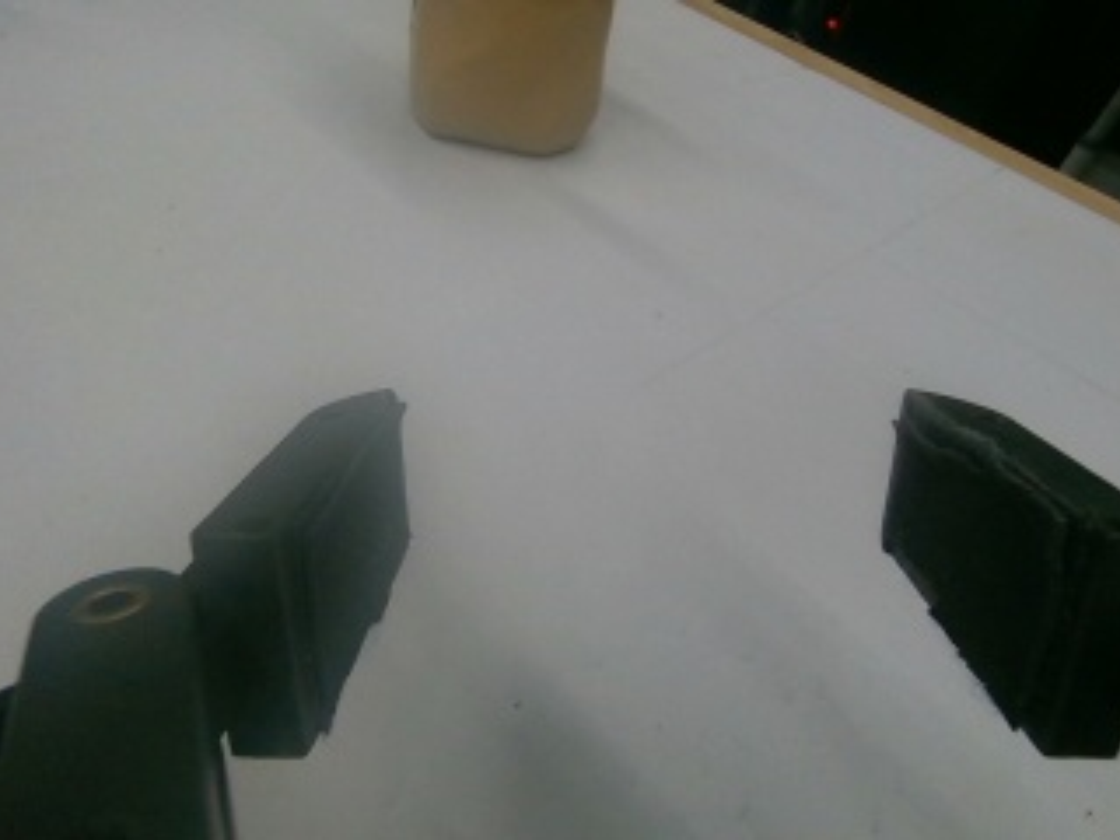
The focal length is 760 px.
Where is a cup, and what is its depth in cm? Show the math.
Pixel: (516, 71)
Edges: (411, 78), (600, 78)
Size in pixels = 600 − 411 = 189 px
Real size ≈ 6.5 cm
Depth = focal length × real size / size in pixels = 760 × 6.5 / 189 = 26.1 cm
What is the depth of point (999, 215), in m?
0.33
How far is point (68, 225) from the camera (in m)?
0.20
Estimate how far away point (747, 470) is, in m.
0.18
